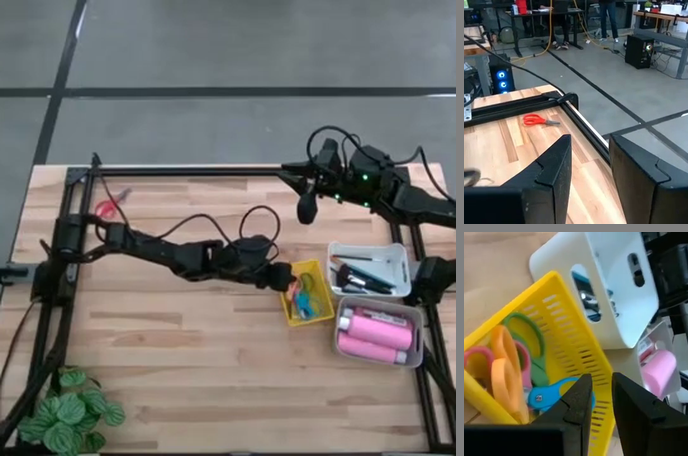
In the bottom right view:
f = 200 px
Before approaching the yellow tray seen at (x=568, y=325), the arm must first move 25 millimetres left and 7 millimetres up.
